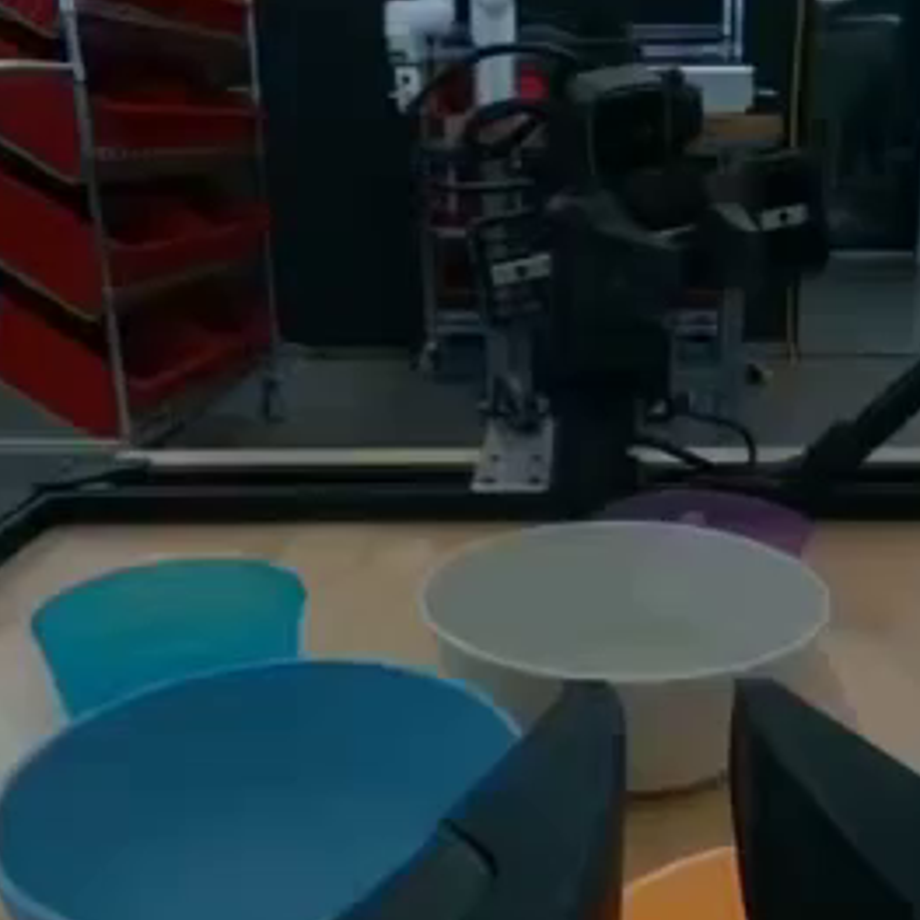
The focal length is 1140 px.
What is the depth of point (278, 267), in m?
4.456
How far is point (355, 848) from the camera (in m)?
0.372
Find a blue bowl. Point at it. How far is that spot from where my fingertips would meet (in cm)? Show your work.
Where the fingertips would meet: pixel (690, 733), depth ≈ 11.0 cm
Blue bowl: pixel (176, 617), depth ≈ 54.3 cm
Forward = object depth - fingertip depth = 54.3 - 11.0 = 43.3 cm
Right of the fingertips ≈ -20.6 cm
Down from the fingertips ≈ 2.0 cm
Total distance = √(forward² + right² + down²) = √(43.3² + (-20.6)² + 2.0²) = 48.0 cm
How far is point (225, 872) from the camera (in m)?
0.362
